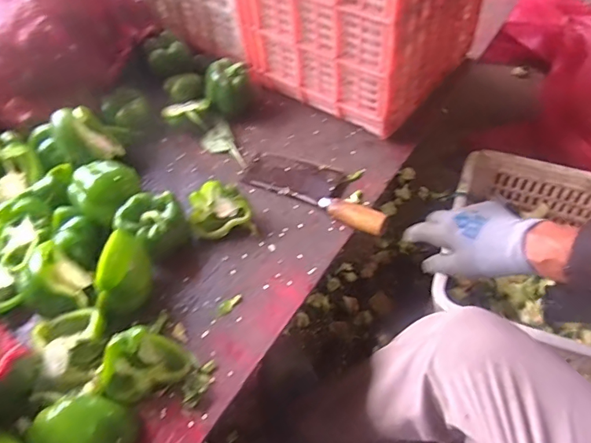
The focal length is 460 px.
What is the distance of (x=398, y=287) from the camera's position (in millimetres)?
995

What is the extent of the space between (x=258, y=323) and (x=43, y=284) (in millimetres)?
245

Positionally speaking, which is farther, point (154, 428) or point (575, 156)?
point (575, 156)

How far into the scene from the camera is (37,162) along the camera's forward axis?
0.69 meters

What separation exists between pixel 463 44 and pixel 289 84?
344mm

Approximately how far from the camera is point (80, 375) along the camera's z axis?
1.775ft

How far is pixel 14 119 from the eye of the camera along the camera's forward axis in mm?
768

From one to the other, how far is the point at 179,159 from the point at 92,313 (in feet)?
1.07

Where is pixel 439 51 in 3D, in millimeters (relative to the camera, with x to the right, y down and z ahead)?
(250, -295, 788)

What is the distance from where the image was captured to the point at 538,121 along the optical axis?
45.01 inches

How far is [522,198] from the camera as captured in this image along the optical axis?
887mm

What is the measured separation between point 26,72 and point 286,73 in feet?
1.34

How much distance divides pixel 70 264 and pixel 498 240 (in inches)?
19.70

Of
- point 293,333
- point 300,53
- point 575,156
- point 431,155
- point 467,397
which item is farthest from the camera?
point 431,155

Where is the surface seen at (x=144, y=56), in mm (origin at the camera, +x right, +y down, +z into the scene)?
(-273, -299, 861)

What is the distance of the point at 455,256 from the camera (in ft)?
1.63

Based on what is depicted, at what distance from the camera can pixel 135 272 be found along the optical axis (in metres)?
0.56

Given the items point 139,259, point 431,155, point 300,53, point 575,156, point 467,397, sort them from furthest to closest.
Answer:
point 431,155, point 575,156, point 300,53, point 139,259, point 467,397

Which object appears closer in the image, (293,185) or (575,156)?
(293,185)

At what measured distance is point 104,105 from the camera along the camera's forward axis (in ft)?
2.59

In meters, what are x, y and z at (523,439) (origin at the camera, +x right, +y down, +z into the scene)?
(0.222, 0.212, 0.436)

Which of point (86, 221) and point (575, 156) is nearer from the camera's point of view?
point (86, 221)

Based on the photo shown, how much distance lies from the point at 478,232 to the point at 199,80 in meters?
0.58
